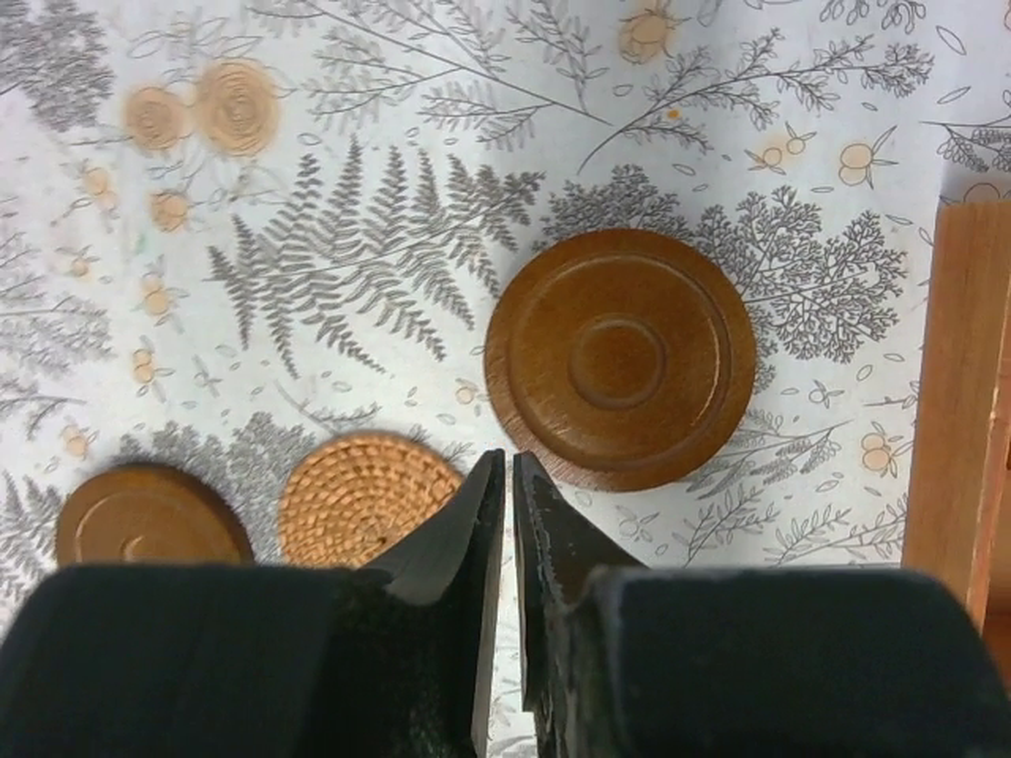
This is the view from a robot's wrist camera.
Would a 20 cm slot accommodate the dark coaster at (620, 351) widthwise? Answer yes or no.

Yes.

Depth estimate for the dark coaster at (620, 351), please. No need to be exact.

Its depth is about 25 cm.

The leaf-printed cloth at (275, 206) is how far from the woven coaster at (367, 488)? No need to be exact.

Roughly 13 cm in a straight line.

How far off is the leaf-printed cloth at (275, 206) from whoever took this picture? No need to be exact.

Roughly 27 cm.

